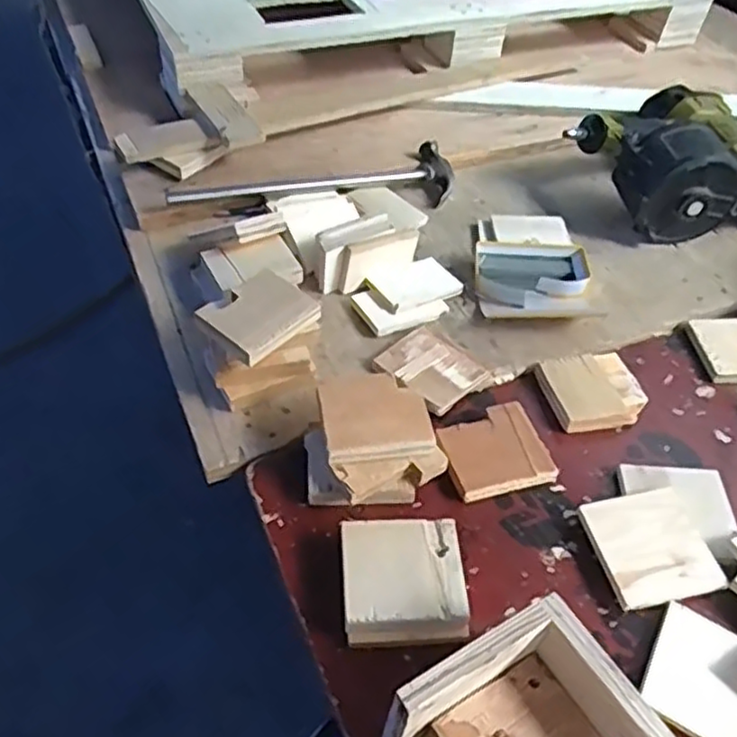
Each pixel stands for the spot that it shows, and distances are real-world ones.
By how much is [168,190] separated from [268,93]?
0.782 feet

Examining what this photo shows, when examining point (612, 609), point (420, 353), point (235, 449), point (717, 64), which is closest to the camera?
point (612, 609)

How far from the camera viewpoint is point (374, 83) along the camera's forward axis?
3.274 ft

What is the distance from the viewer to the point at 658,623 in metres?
0.54

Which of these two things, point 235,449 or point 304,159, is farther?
point 304,159

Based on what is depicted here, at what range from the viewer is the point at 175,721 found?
109.0 centimetres

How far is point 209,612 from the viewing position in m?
1.17

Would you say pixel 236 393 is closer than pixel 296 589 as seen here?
No

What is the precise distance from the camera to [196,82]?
92.4 centimetres

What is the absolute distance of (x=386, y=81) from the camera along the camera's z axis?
1.00 m

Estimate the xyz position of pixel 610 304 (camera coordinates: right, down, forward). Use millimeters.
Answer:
(267, -70, 773)

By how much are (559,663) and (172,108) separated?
90.8 cm

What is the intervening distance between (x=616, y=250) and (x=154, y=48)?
72.0 centimetres

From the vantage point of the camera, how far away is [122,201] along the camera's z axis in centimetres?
88.2

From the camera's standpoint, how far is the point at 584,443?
2.192 ft

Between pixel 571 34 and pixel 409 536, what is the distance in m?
0.98

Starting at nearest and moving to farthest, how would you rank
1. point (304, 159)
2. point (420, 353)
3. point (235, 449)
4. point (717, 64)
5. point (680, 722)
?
1. point (680, 722)
2. point (235, 449)
3. point (420, 353)
4. point (304, 159)
5. point (717, 64)

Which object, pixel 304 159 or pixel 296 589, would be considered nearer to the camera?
pixel 296 589

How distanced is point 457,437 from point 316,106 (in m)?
0.55

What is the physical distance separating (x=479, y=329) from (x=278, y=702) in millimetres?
727

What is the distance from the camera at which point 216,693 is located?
3.663 ft

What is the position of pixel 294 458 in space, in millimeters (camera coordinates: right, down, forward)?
(-66, 80, 622)

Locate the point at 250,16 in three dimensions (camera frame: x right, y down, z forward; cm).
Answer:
(-16.4, -48.9, 97.5)
